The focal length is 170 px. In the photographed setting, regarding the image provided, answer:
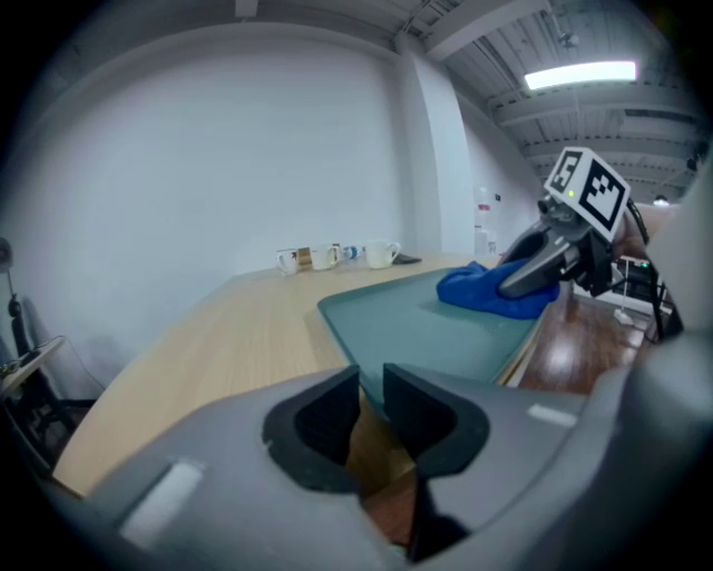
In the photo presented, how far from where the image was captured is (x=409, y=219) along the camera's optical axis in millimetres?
1140

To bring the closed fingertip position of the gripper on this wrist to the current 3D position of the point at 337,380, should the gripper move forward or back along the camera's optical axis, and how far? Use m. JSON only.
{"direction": "back", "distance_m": 0.026}

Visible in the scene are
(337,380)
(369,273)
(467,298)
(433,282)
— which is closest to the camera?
(337,380)

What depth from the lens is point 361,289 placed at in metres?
0.305

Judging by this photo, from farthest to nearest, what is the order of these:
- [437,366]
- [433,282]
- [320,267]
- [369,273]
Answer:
[320,267] > [369,273] > [433,282] > [437,366]

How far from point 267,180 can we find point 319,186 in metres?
0.283

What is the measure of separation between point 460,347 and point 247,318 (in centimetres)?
31.0

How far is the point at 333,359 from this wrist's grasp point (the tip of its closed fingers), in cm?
5.7

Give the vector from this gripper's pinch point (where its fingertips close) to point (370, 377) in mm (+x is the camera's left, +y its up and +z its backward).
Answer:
(0, -28, -23)

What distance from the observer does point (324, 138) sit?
31.45 inches

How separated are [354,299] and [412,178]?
1.180m

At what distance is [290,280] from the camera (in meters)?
0.495

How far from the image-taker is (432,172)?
932 millimetres

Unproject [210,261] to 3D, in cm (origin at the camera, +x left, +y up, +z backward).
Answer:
(79.0, 11.2, -70.2)

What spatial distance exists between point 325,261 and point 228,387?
1.648 feet

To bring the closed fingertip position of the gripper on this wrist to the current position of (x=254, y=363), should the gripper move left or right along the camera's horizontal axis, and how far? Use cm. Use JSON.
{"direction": "left", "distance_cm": 11.9}

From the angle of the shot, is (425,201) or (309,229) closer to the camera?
(309,229)

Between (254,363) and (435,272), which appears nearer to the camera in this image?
(254,363)

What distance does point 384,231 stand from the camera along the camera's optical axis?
42.68 inches

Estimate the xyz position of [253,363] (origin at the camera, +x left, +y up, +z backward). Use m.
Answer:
(0.111, -0.084, -0.147)

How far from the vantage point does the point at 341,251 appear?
0.806 metres

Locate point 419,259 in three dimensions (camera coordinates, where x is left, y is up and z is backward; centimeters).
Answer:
(-20.6, 8.3, -56.7)

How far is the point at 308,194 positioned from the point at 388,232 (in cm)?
55.9

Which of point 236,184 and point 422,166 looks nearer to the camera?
point 236,184

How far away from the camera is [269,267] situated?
84.4 centimetres

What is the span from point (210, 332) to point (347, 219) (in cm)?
90.6

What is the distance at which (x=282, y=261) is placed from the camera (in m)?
0.551
